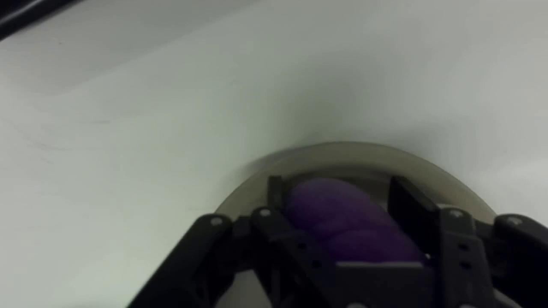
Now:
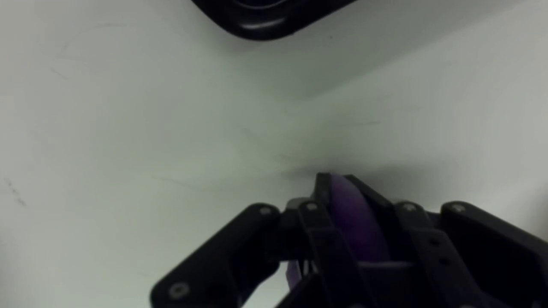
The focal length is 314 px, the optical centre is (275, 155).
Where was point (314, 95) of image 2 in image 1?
[51, 91]
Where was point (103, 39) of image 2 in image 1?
out of view
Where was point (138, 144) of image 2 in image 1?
out of view
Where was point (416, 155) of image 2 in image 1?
[139, 149]
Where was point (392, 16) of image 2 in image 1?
[101, 27]
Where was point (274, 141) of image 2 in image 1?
[26, 129]
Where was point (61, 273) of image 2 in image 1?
out of view
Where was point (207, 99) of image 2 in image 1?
out of view
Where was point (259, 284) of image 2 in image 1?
on the gripper
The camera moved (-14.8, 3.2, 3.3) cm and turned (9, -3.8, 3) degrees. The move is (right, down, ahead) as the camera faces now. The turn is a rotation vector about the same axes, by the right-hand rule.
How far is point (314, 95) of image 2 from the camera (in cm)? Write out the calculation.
In image 1: (51, 91)
Lens distortion: small
With the camera's turn undone = (51, 91) rotated by (-9, 3.8, -3) degrees = (83, 153)
Shift in x = 83 - 314 = -231 px
Pixels from centre = 83 - 275 = -192 px
Depth = (focal length × move right - pixels from centre × move ahead) / shift = (314 × (-14.8) - (-192) × 3.3) / (-231) = (-4647.2 - (-633.6)) / (-231) = -4013.6 / (-231) = 17.4 cm
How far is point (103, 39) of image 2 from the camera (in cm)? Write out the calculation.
In image 1: out of view, so can't triangulate
Estimated depth ≈ 19.2 cm
